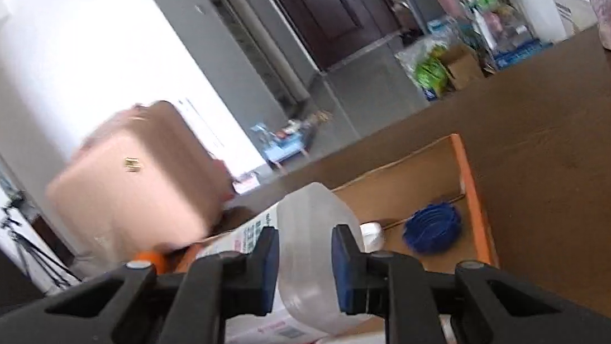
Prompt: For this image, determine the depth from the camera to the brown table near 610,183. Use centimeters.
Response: 27.1 cm

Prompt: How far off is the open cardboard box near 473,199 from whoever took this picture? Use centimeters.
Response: 26.7 cm

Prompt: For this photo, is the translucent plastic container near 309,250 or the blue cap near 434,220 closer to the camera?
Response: the translucent plastic container

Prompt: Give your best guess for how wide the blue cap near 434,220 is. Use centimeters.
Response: 5.3 cm

